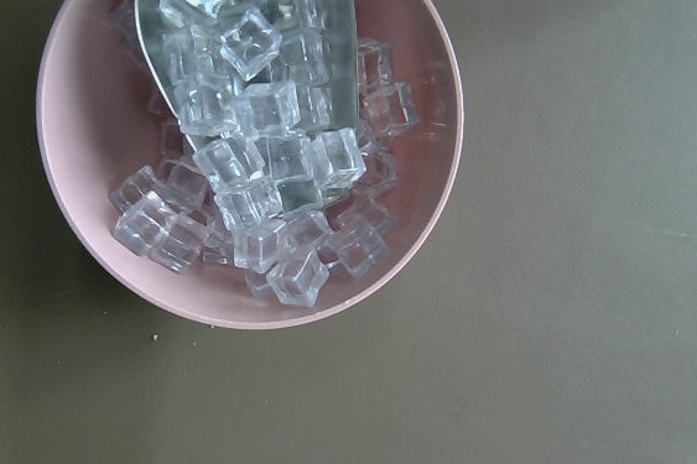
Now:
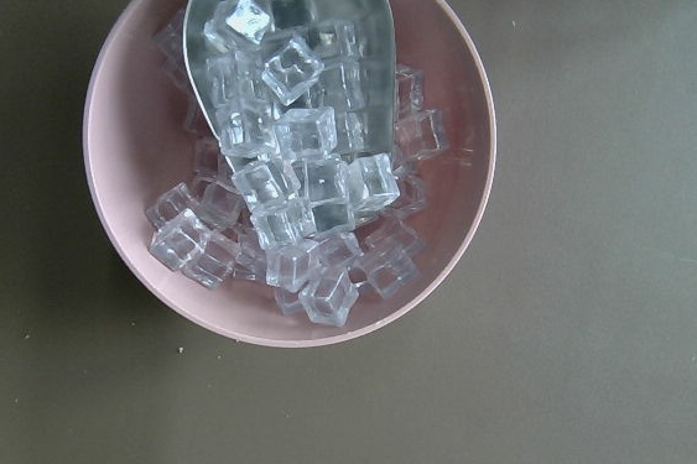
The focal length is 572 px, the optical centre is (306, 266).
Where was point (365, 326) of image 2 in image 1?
[335, 305]
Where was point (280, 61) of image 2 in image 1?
[238, 35]
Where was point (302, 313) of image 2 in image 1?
[272, 295]
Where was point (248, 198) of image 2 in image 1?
[211, 178]
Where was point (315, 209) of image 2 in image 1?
[280, 188]
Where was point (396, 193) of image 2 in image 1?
[362, 169]
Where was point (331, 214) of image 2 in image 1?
[299, 193]
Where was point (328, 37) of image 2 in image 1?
[287, 9]
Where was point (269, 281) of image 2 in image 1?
[237, 263]
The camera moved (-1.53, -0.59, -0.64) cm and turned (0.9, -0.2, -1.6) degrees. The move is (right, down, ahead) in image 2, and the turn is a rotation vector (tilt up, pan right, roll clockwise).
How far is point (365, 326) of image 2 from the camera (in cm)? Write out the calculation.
Match in image 1: (335, 305)
Lens distortion: small
Corrected for the turn = (335, 305) rotated by (-0.9, 0.2, 1.6) degrees = (336, 315)
Parallax in x = 336 - 365 = -29 px
Pixels from centre = 336 - 306 = 30 px
Depth = (focal length * move right - pixels from centre * move ahead) / parallax = (572 * (-1.53) - 30 * (-0.64)) / (-29) = (-875.16 - (-19.2)) / (-29) = -855.96 / (-29) = 29.5 cm
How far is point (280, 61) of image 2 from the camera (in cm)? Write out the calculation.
Match in image 1: (238, 35)
Lens distortion: small
Corrected for the turn = (238, 35) rotated by (-0.9, 0.2, 1.6) degrees = (247, 44)
Parallax in x = 247 - 280 = -33 px
Pixels from centre = 247 - 306 = -59 px
Depth = (focal length * move right - pixels from centre * move ahead) / parallax = (572 * (-1.53) - (-59) * (-0.64)) / (-33) = (-875.16 - 37.76) / (-33) = -912.92 / (-33) = 27.7 cm
